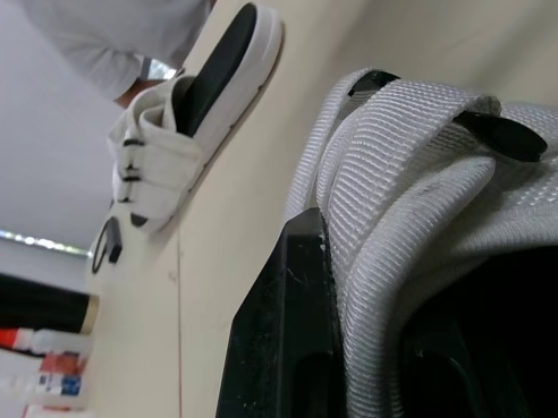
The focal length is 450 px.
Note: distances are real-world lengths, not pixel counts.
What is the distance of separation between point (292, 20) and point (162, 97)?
134mm

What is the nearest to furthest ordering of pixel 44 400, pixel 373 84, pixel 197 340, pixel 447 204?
pixel 447 204, pixel 373 84, pixel 197 340, pixel 44 400

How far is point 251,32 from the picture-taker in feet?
1.057

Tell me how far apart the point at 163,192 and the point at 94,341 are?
257 millimetres

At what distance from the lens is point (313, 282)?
6.4 centimetres

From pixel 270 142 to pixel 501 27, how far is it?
16.9cm

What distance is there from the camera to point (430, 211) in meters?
0.056

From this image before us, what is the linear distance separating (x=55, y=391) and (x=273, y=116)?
0.375 m

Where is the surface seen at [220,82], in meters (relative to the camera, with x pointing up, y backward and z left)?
(0.096, -0.336, 0.044)

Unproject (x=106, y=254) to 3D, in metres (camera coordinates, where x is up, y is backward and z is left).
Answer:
(-0.065, -0.664, 0.250)

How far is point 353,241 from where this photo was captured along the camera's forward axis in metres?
0.062

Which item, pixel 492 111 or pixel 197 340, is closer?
pixel 492 111

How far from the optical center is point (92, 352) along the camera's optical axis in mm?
532

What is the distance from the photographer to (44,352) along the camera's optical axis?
1.723 ft

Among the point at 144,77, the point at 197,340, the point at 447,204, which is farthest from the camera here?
the point at 144,77

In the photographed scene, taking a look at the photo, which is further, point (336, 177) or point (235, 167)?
point (235, 167)

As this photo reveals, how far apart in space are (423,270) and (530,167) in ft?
0.075

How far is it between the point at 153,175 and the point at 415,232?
1.152ft

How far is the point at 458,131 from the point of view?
0.202 feet

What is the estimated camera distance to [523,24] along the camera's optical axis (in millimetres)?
144

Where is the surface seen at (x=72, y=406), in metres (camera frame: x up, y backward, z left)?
(-0.203, -0.479, 0.213)

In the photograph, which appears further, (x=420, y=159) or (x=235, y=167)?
(x=235, y=167)

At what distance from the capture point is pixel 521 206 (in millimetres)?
59
